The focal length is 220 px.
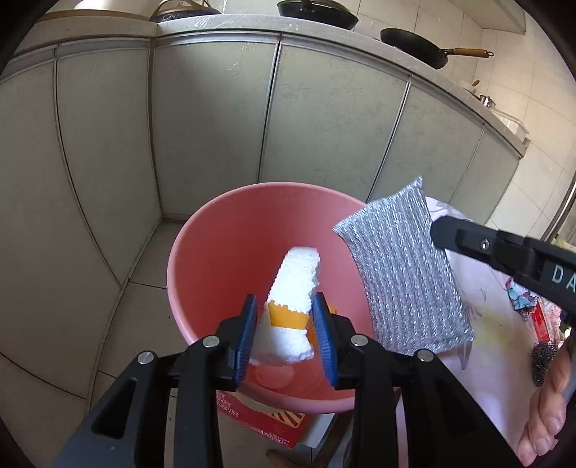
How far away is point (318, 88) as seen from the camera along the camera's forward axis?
0.504m

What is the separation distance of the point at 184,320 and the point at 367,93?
26.92 inches

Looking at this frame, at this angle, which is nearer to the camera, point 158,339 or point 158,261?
point 158,339

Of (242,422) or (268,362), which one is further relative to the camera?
(242,422)

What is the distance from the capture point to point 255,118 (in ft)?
1.855

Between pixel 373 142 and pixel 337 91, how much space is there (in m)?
0.199

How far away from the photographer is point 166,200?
2.458ft

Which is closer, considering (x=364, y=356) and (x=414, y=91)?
(x=364, y=356)

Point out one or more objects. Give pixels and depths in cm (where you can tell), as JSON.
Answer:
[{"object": "red box", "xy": [266, 425], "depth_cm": 24.2}, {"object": "colourful wrapper", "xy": [522, 299]}, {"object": "steel wool ball", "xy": [542, 364]}, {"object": "pink bucket", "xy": [202, 230], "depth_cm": 18.4}, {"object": "pink floral cloth", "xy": [486, 324]}]

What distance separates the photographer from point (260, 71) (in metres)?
0.465

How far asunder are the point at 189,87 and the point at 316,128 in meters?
0.401

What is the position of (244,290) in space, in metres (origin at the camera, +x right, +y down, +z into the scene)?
(-0.055, 0.060, 0.286)

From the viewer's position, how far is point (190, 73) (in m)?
0.447

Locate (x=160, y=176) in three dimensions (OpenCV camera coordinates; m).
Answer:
(-0.450, -0.242, 0.675)

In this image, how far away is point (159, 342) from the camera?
497 mm

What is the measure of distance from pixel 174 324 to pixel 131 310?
15.3cm

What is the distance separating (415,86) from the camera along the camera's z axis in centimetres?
46.1

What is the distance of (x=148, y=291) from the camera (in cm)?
59.6
